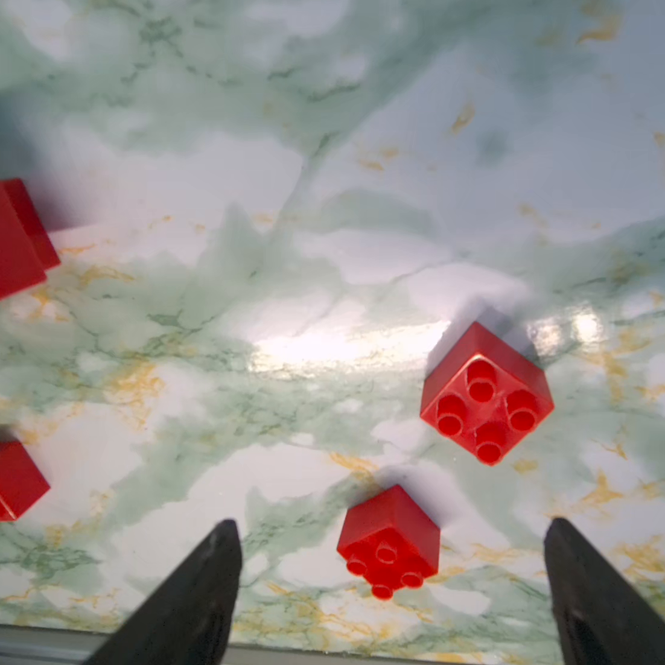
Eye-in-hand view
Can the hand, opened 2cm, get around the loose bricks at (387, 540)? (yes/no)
No
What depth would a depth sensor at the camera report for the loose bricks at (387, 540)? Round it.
Around 16cm
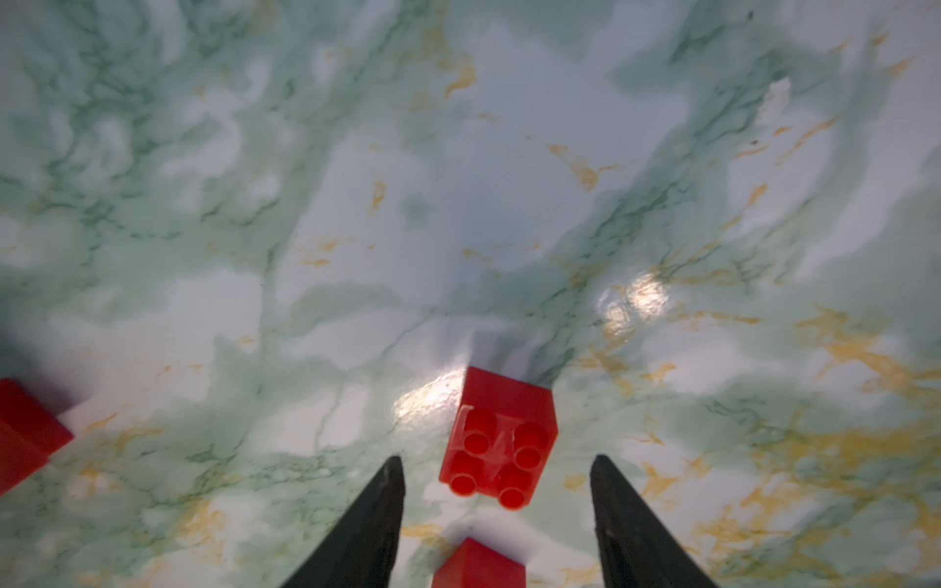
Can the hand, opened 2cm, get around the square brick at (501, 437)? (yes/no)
No
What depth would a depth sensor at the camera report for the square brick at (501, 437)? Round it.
Around 10cm
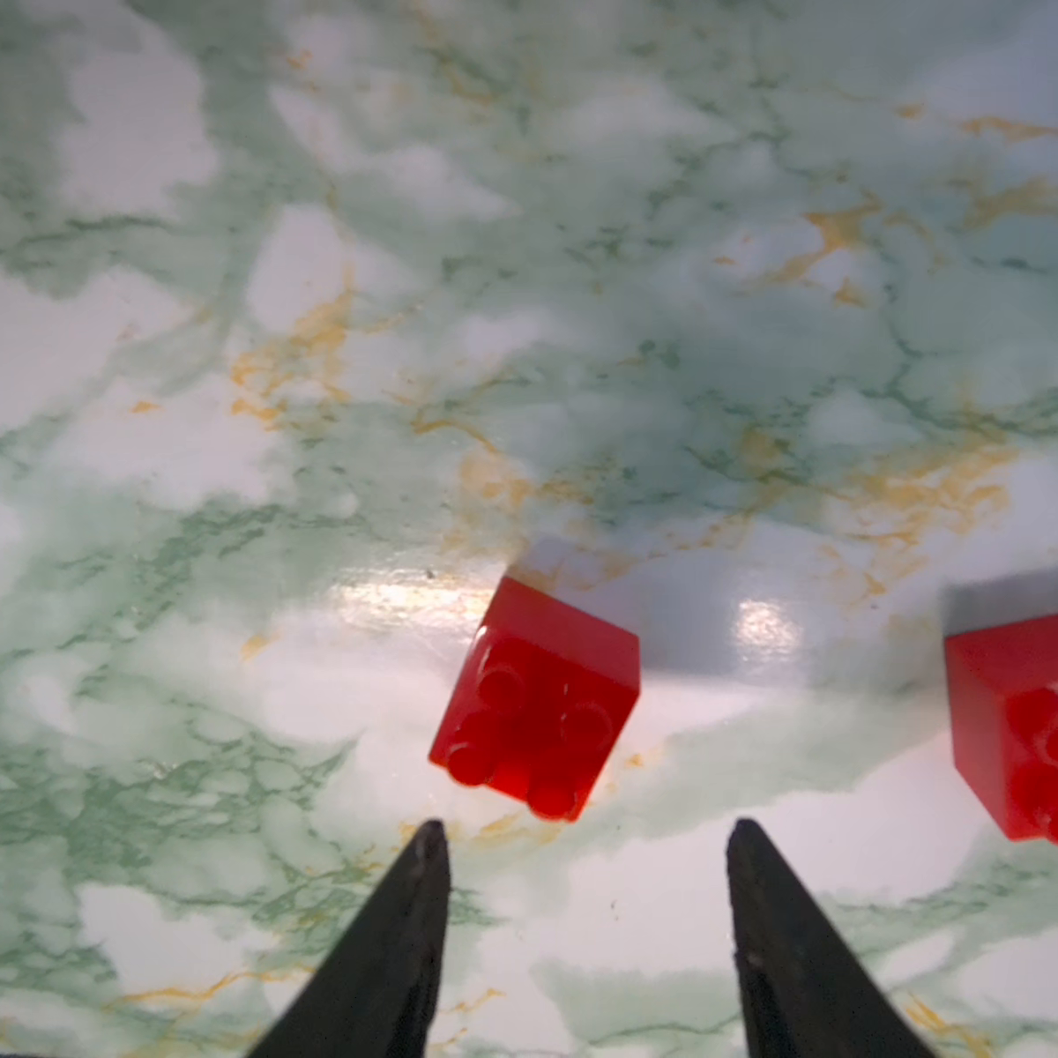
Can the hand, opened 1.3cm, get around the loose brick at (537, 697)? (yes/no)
No
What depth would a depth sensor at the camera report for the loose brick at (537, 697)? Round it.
Around 11cm
